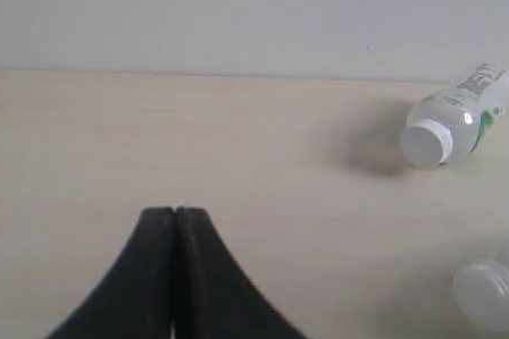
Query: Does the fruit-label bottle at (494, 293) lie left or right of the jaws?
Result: I'd say right.
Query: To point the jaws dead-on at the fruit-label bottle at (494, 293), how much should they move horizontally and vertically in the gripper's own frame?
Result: It's 0.184 m right and 0.148 m down in the gripper's frame.
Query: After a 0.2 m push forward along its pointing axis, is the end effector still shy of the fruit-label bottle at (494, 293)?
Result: No.
